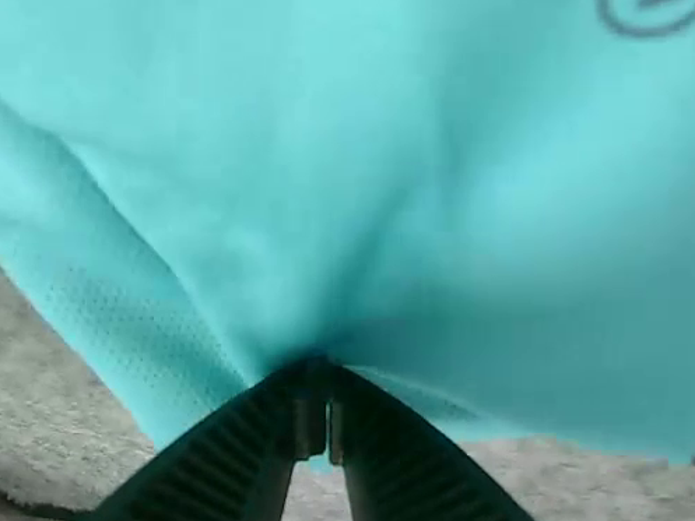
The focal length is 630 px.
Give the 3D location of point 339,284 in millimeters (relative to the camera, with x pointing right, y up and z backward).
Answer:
(-2, -4, -115)

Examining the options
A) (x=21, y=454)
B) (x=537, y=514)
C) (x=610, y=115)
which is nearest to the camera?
(x=610, y=115)

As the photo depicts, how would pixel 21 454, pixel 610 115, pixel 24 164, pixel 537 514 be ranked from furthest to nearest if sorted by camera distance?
pixel 21 454, pixel 537 514, pixel 24 164, pixel 610 115

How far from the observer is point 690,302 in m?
0.11

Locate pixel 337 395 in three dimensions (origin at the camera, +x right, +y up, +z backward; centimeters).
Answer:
(-0.2, -2.6, -12.1)

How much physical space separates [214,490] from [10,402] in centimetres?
11.9

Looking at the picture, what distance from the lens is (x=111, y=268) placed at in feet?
0.41

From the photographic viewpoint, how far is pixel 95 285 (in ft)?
0.42

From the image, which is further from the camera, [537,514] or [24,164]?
[537,514]

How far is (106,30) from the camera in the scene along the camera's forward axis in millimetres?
91

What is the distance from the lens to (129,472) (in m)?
0.20

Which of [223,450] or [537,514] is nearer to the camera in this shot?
[223,450]

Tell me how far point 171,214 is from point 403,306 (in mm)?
45

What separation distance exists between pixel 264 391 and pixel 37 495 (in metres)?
0.16

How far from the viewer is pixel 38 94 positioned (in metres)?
0.10

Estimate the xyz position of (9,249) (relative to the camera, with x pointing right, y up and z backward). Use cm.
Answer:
(-6.7, 0.2, -12.9)

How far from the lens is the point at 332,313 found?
0.396ft

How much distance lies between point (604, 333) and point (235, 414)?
0.221 ft

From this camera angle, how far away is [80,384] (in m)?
0.17

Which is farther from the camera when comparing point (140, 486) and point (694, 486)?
point (694, 486)

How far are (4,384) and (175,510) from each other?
0.11m

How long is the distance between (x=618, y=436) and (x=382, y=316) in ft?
0.21

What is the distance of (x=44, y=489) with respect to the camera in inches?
8.95
